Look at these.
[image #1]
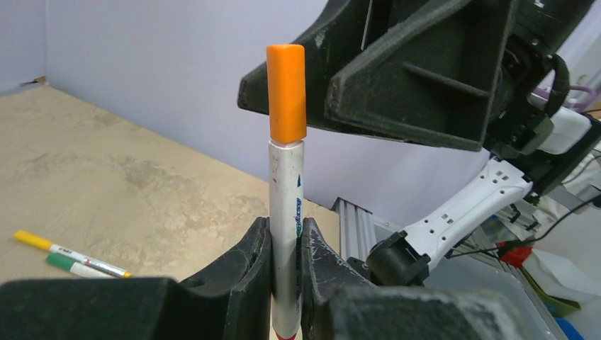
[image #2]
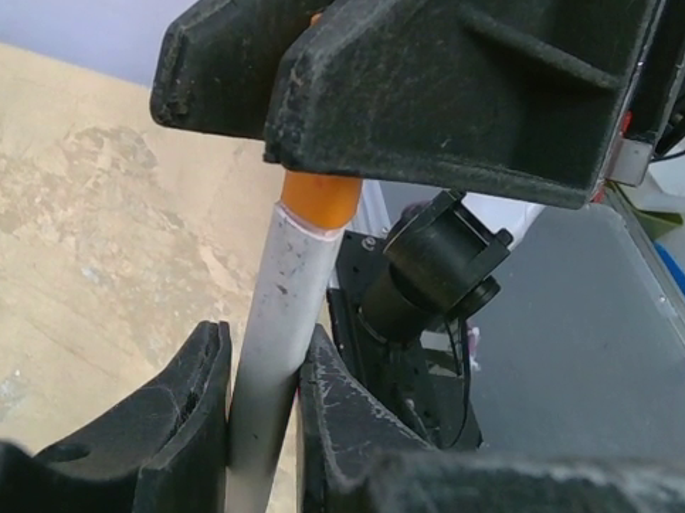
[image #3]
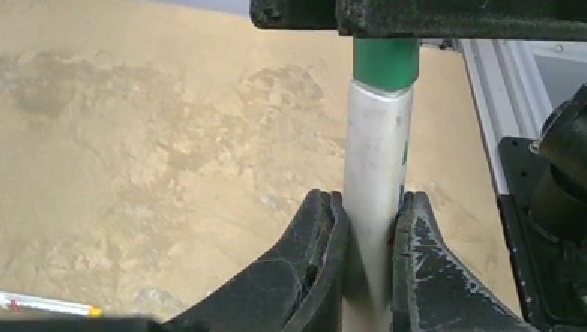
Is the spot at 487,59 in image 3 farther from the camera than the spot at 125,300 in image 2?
Yep
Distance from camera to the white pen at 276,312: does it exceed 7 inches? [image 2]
Nope
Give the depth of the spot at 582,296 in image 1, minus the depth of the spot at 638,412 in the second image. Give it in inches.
56.6 inches
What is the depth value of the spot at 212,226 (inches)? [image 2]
About 21.2 inches
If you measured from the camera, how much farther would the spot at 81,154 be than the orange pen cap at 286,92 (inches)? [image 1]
About 17.0 inches
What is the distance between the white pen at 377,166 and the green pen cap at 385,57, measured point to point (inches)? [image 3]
About 0.9 inches
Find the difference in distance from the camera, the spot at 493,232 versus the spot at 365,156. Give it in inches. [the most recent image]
About 17.0 inches
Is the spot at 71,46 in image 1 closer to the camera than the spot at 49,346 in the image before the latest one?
Nope
